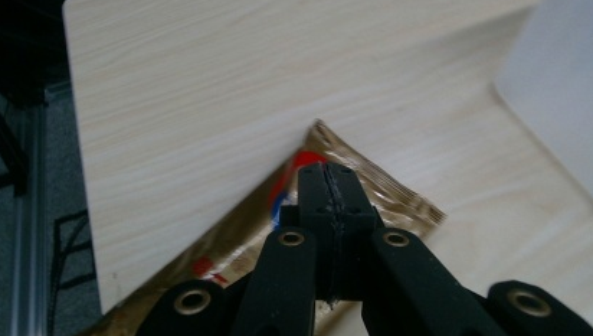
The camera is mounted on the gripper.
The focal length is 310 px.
The crinkled foil packet at (397, 202) is at a depth of 19.1 cm.
The distance between the lens and the surface at (553, 123) is 19.6 cm.
Taking depth into account, the surface at (544, 54) and the crinkled foil packet at (397, 202) are 12.2 cm apart.
